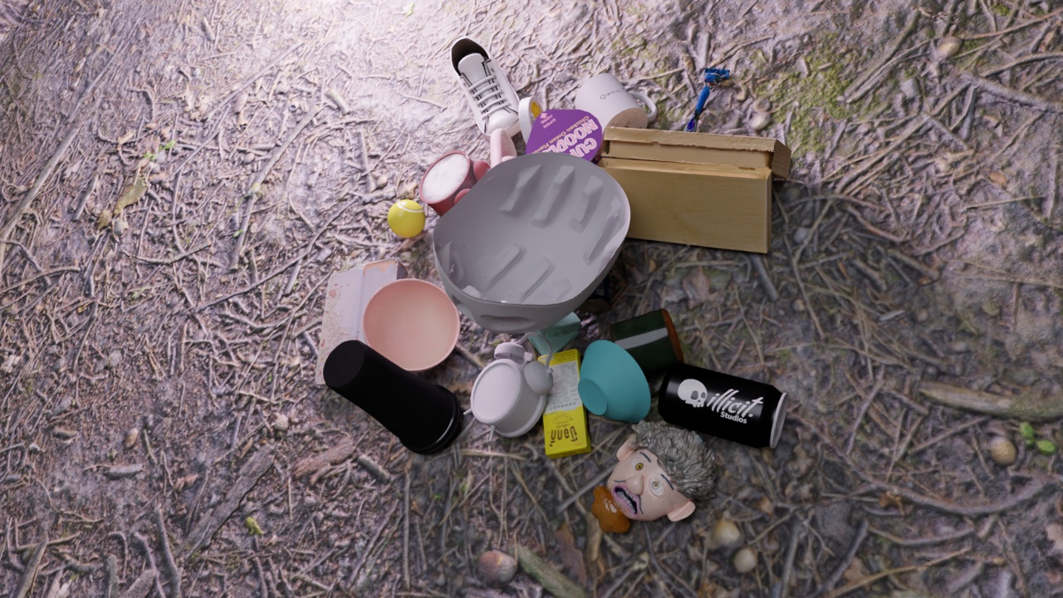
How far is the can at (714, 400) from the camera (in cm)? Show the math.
Edge pixels: (659, 390), (784, 421)
Physical span across the view ≈ 16.2 cm
Span in pixels = √((784 − 659)² + (421 − 390)²) = 129 px
Focal length ≈ 760 px
Depth = focal length × physical span ÷ span in pixels = 760 × 16.2 ÷ 129 = 95.4 cm
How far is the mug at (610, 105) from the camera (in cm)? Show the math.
Edge pixels: (580, 85), (647, 126)
Physical span across the view ≈ 12.8 cm
Span in pixels = √((647 − 580)² + (126 − 85)²) = 79 px
Depth = focal length × physical span ÷ span in pixels = 760 × 12.8 ÷ 79 = 123.1 cm
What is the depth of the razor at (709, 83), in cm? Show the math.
Edge pixels: (714, 67), (695, 131)
Physical span across the view ≈ 10.8 cm
Span in pixels = √((714 − 695)² + (131 − 67)²) = 67 px
Depth = focal length × physical span ÷ span in pixels = 760 × 10.8 ÷ 67 = 122.5 cm
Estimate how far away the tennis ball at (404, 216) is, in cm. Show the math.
Edge pixels: (406, 199), (406, 238)
Physical span across the view ≈ 6.8 cm
Span in pixels = 238 − 199 = 39 px
Depth = focal length × physical span ÷ span in pixels = 760 × 6.8 ÷ 39 = 132.5 cm
